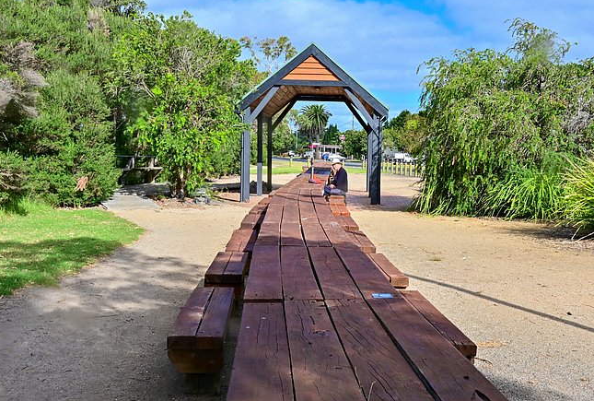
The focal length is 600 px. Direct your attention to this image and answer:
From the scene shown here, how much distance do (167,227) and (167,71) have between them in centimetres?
583

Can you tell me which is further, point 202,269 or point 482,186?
point 482,186

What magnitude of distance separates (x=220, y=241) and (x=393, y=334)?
8050 millimetres

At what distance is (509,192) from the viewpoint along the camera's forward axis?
557 inches

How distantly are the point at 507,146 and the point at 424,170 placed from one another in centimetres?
254

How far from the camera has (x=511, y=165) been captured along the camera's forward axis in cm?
1444

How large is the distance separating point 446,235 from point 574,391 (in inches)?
312

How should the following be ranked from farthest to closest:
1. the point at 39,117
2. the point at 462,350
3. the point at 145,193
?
the point at 145,193 > the point at 39,117 > the point at 462,350

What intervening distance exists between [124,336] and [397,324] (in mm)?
2769

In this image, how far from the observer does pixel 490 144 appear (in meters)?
14.4

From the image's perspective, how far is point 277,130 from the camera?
57.8 metres

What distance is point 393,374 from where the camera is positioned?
2.19 m

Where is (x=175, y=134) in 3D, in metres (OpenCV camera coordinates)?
(-3.21, -1.75, 16.08)

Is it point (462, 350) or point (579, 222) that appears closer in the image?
point (462, 350)

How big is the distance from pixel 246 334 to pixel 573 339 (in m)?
3.36

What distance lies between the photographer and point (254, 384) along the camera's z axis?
2.05m

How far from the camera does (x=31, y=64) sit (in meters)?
14.9

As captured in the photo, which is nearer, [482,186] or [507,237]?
[507,237]

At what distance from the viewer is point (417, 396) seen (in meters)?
1.98

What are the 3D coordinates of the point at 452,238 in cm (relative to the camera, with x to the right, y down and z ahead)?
(290, 71, 1119)

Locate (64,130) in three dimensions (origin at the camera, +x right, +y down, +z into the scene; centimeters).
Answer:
(-552, -166, 1450)

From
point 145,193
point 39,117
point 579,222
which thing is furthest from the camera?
point 145,193

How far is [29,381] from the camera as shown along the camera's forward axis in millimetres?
3871
